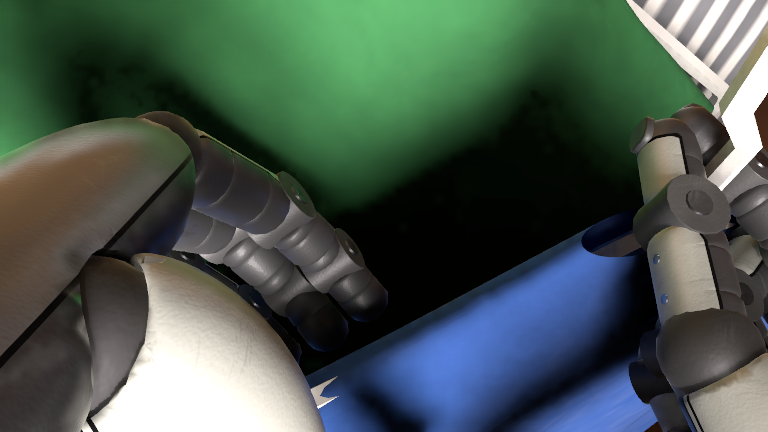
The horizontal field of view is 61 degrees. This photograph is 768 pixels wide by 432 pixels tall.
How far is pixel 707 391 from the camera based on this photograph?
0.117m

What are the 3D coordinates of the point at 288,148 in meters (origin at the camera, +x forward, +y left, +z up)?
(0.200, 0.029, 0.021)

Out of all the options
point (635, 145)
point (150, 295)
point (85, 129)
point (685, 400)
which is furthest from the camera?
point (635, 145)

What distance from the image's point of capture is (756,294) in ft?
0.465

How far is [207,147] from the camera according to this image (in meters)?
0.121

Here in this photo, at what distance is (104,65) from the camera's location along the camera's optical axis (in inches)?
6.17

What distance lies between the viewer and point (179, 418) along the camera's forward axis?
2.91 inches

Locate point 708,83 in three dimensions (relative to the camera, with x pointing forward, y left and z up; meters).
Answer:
(0.303, -0.150, 0.061)

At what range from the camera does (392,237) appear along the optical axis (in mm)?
259

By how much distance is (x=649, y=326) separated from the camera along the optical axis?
17.2cm

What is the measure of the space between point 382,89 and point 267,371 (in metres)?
0.133

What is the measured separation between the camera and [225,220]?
13.5 centimetres

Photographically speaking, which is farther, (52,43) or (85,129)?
(52,43)

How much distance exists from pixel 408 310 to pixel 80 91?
0.185m

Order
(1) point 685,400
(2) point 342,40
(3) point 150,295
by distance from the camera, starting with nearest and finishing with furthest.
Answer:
(3) point 150,295
(1) point 685,400
(2) point 342,40

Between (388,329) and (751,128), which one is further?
(388,329)

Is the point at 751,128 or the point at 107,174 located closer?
the point at 107,174

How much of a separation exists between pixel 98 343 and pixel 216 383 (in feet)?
0.045

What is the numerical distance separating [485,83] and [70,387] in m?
0.180

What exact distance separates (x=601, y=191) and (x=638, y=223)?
6.89 inches

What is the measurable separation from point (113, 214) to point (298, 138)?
4.76 inches

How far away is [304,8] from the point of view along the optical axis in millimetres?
171

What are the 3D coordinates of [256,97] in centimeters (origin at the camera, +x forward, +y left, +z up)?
(18.2, 3.5, 3.3)
